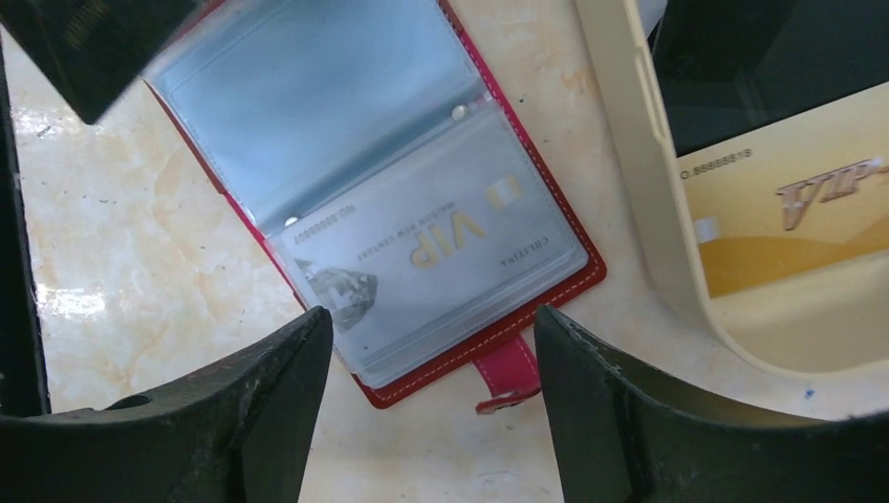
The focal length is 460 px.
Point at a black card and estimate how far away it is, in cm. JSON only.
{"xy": [90, 41], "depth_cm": 10.1}
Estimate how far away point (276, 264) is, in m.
0.170
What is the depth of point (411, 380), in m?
0.172
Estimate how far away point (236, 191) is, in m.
0.158
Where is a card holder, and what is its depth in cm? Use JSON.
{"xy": [328, 96], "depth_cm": 15.3}
